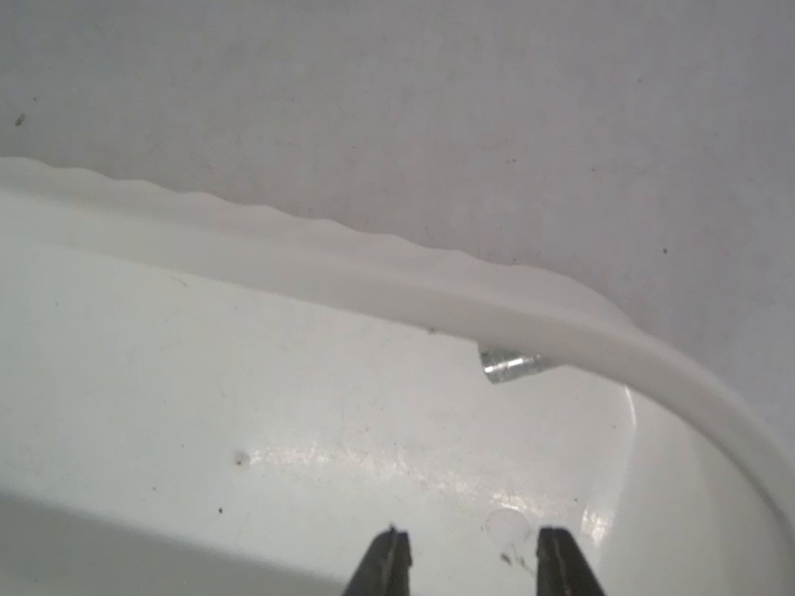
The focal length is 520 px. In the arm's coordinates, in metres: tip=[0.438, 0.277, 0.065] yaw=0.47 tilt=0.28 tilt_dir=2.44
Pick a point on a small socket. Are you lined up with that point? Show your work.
Small socket: pixel (509, 368)
Where the gripper would land: (496, 435)
Offset right in the image ≈ 0.003 m
Offset up in the image ≈ 0.017 m
Image right, in the arm's axes = (cos(yaw), sin(yaw)) = (cos(0.47), sin(0.47)) = (0.892, 0.453)
Image up, in the arm's axes = (-sin(yaw), cos(yaw)) = (-0.453, 0.892)
Move = offset right × image right + offset up × image up = 0.003 × (0.892, 0.453) + 0.017 × (-0.453, 0.892) = (-0.005, 0.017) m
Target = tip + move = (0.438, 0.277) + (-0.005, 0.017) = (0.433, 0.294) m
Length of the move = √((-0.005)² + 0.017²) = 0.018 m
Lined up (within 0.02 m)? 0.018 < 0.02, so yes
